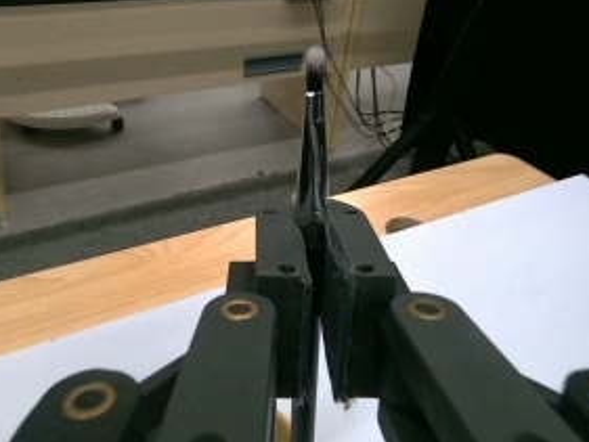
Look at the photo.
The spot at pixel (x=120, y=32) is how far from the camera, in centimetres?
approx. 118.0 centimetres
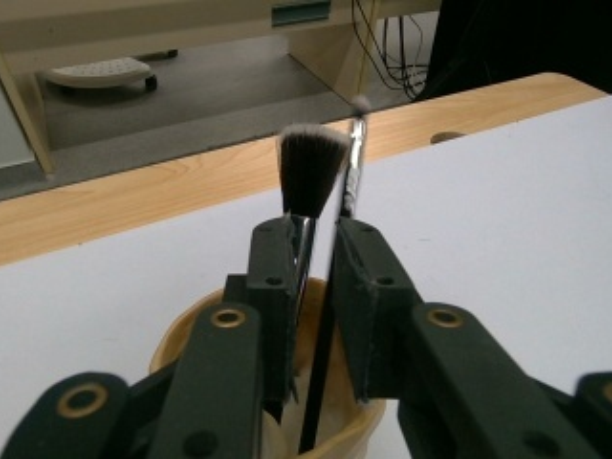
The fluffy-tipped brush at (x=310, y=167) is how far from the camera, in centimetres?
approx. 13.1 centimetres
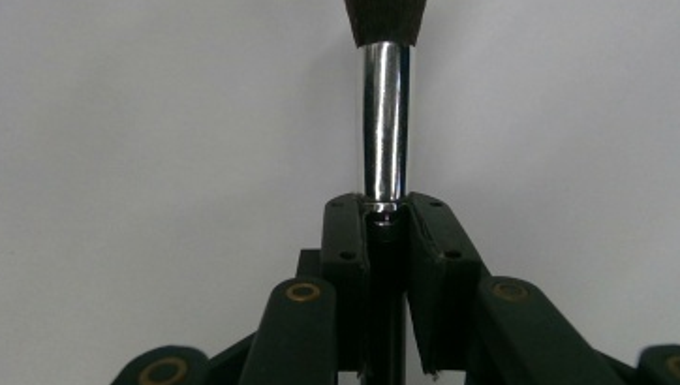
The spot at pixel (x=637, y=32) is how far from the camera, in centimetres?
approx. 12.9 centimetres
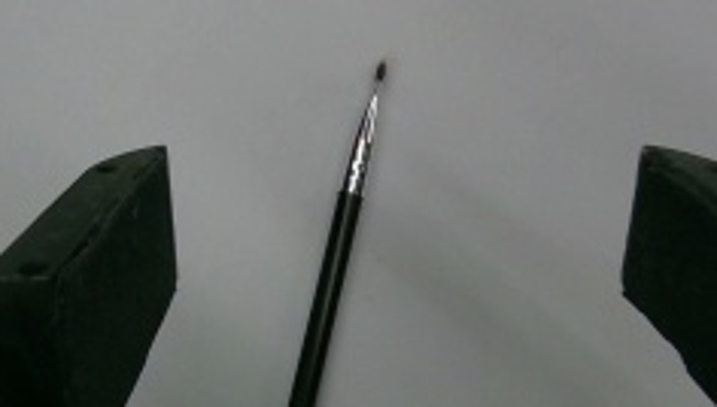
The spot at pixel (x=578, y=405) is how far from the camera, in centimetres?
approx. 15.2 centimetres
